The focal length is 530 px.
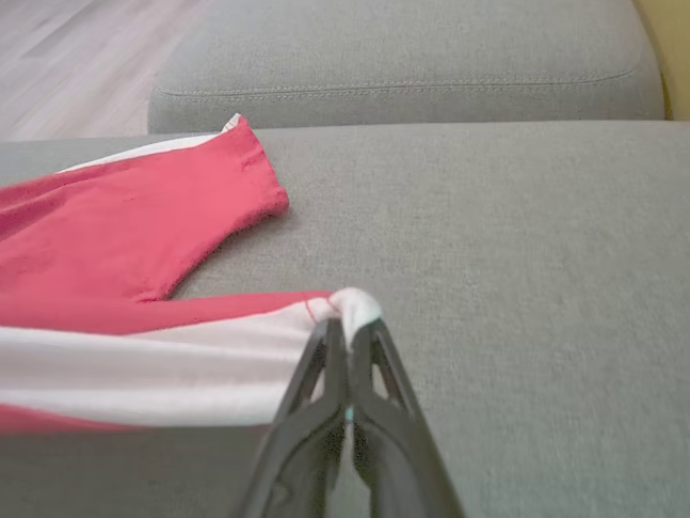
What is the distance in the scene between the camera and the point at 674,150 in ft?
1.154

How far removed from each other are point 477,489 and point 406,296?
100 mm

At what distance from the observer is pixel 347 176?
35.2 cm

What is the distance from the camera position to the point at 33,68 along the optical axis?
1.597 metres

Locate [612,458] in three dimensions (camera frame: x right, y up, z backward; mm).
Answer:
(104, -78, -199)

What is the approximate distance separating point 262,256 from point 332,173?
0.295 ft

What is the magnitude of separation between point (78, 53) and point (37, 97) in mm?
260

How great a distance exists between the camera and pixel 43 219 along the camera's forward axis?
0.334 metres

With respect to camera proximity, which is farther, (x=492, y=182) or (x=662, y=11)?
(x=662, y=11)

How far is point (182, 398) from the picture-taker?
0.460ft

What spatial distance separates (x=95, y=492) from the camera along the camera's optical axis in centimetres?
21.1

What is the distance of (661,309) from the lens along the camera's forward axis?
24.7 centimetres

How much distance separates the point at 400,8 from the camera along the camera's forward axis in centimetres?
58.3

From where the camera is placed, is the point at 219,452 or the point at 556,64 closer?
the point at 219,452

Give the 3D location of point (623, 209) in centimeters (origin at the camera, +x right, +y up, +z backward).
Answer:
(15.9, 2.8, -30.1)

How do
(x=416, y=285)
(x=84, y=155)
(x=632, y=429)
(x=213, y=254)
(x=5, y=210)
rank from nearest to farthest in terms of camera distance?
(x=632, y=429), (x=416, y=285), (x=213, y=254), (x=5, y=210), (x=84, y=155)

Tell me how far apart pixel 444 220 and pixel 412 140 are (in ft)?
0.342

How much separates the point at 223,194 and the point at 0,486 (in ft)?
0.650

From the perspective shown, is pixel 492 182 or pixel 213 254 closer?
pixel 213 254

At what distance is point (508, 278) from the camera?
0.268 m

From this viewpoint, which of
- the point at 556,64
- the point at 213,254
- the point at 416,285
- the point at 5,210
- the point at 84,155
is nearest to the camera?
the point at 416,285

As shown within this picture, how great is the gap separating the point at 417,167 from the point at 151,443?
0.765 ft

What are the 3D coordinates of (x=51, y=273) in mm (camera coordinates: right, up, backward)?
(-164, -8, -292)
